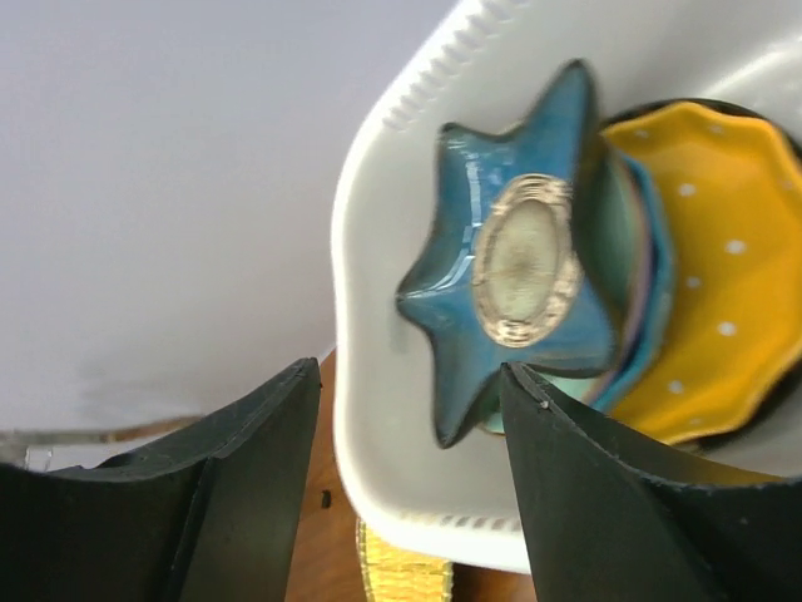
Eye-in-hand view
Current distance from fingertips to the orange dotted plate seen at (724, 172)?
21.5 cm

